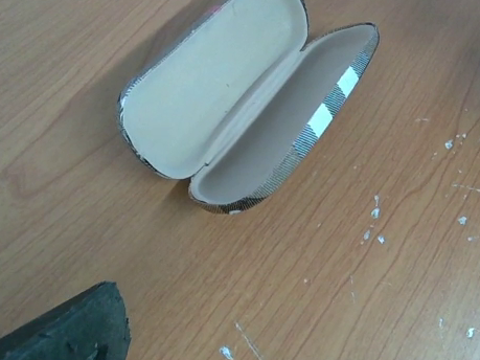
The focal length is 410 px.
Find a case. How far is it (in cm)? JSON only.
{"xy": [236, 104], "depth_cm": 26.1}
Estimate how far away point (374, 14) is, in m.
0.337
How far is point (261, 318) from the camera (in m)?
0.211
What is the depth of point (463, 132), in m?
0.299
